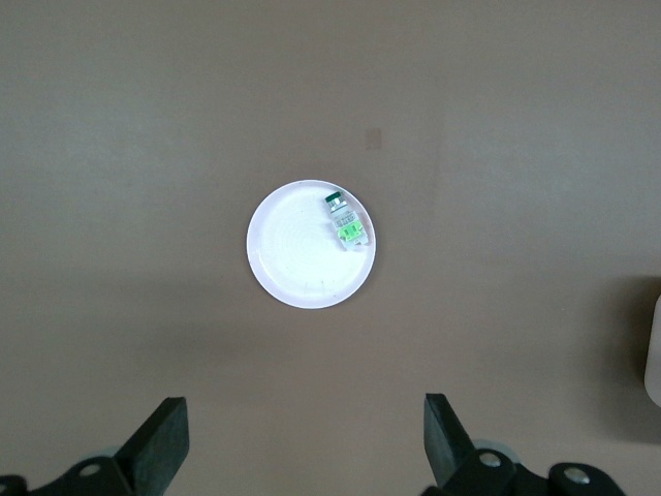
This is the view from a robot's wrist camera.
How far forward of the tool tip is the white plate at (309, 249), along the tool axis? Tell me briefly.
About 42.6 centimeters along the axis.
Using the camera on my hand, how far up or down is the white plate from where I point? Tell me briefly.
Should be 2.9 centimeters up.
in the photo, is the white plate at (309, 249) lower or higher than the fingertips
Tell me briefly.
In the photo, the white plate at (309, 249) appears higher than the fingertips.
